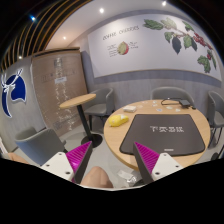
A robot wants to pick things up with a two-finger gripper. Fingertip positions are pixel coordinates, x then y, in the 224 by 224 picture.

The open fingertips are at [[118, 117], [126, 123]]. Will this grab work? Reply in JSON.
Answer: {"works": true}

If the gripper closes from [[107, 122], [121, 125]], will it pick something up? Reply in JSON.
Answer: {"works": true}

